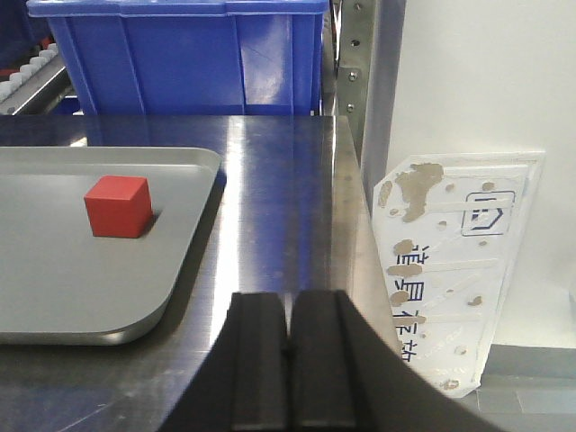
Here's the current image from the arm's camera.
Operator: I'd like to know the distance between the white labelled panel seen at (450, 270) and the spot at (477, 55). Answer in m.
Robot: 0.429
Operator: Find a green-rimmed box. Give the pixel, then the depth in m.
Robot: Can't see any green-rimmed box.
